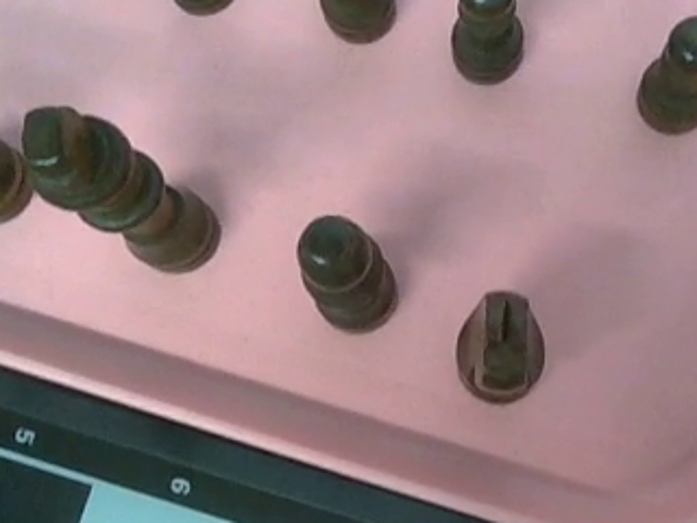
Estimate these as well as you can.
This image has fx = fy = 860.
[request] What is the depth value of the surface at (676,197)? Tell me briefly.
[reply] That's 17.2 cm.
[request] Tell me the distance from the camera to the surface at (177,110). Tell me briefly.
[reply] Depth: 19.5 cm.
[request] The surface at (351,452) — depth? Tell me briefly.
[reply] It's 16.2 cm away.
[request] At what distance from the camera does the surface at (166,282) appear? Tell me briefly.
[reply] It's roughly 18.6 cm from the lens.
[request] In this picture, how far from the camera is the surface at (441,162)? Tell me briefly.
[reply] I'd say 18.3 cm.
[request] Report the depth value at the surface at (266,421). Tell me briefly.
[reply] Looks like 16.7 cm.
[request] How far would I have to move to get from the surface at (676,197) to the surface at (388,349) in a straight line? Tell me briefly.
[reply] Roughly 6.8 cm in a straight line.
